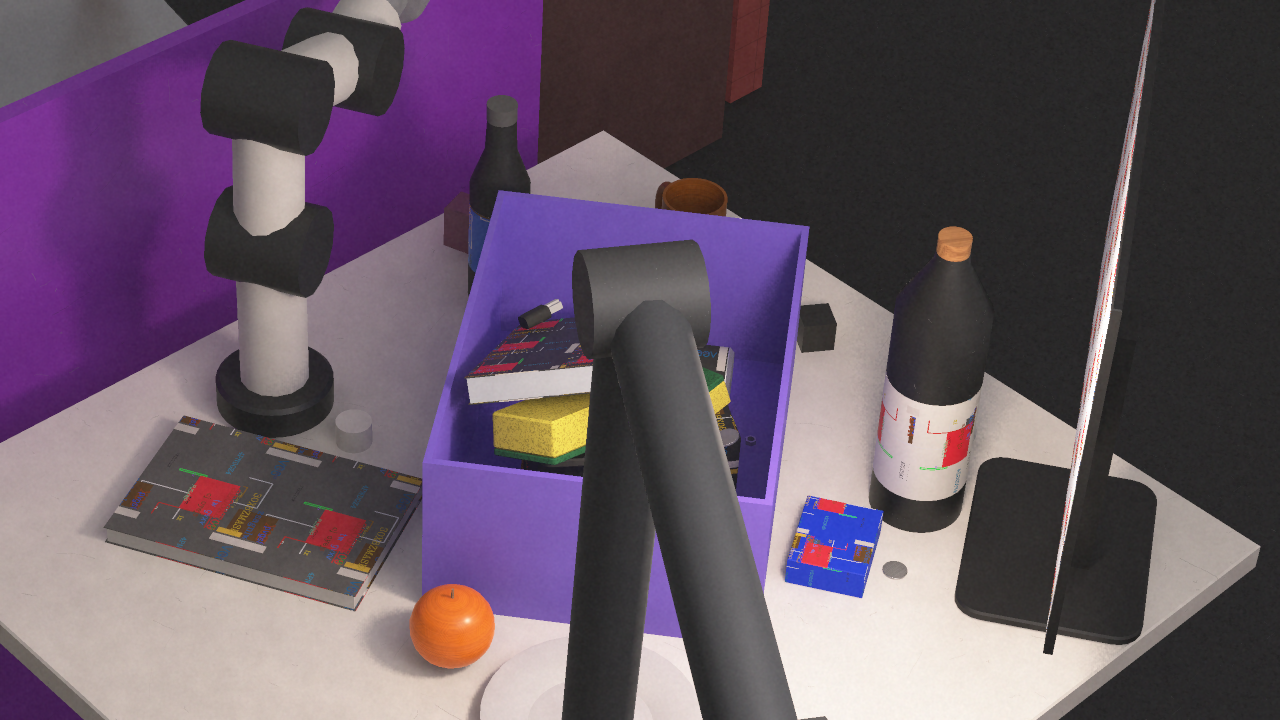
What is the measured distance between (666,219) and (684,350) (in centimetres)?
94.3

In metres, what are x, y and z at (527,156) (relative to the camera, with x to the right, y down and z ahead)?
(-0.128, -0.231, 3.255)

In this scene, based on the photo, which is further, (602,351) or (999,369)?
(999,369)

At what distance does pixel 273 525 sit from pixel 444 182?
67.8 cm

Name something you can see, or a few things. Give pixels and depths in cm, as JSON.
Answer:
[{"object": "book", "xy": [266, 512], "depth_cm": 261.0}, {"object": "plug", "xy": [539, 314], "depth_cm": 269.0}]

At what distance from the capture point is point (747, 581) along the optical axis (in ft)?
5.606

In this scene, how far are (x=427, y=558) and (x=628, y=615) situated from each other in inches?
19.66

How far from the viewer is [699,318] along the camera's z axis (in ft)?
6.027

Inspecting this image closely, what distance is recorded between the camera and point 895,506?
2651mm

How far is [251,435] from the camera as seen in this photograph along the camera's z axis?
2690mm

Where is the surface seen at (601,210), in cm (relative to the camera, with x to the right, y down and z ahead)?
(-3.7, -14.3, 274.6)

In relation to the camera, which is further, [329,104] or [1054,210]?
[1054,210]

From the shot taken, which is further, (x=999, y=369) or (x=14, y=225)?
(x=999, y=369)

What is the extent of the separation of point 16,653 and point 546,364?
20.82 inches

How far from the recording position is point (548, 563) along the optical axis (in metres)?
2.503

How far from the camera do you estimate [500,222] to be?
2.743m

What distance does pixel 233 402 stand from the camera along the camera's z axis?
2704mm

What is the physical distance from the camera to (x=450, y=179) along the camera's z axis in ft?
10.413
